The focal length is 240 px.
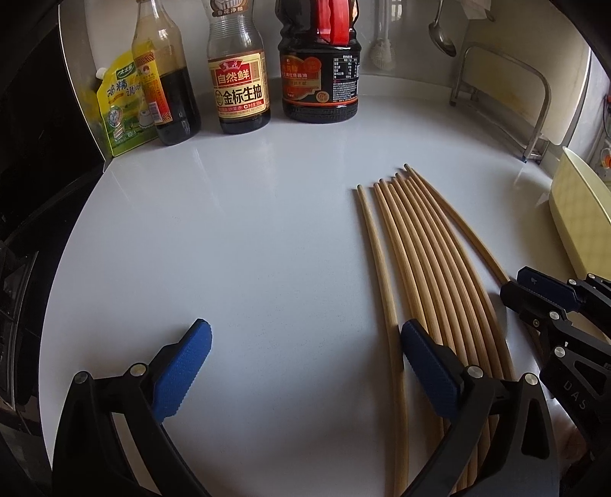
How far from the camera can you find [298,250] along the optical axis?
14.5 centimetres

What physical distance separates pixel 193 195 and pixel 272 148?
0.092m

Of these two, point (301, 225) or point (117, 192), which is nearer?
point (301, 225)

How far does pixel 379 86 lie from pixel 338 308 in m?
0.403

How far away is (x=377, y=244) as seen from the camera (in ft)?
0.467

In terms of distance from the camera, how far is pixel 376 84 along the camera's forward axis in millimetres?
320

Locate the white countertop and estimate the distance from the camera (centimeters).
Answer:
(228, 229), 15.7 centimeters

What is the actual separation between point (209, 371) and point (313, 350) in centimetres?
5.6

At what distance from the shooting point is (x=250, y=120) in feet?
0.765

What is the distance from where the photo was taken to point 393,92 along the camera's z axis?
335 millimetres

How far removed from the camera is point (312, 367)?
105 millimetres

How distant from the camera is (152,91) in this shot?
0.586 ft

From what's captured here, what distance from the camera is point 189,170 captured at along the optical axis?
20.7cm

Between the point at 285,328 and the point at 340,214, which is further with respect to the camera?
the point at 340,214

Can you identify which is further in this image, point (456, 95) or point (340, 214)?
point (456, 95)

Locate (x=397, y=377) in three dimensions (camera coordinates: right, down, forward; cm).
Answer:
(4.5, 6.0, 9.8)

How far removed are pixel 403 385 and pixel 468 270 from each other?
0.089m

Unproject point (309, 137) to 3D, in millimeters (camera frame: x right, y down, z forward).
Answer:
(5, -127, 230)
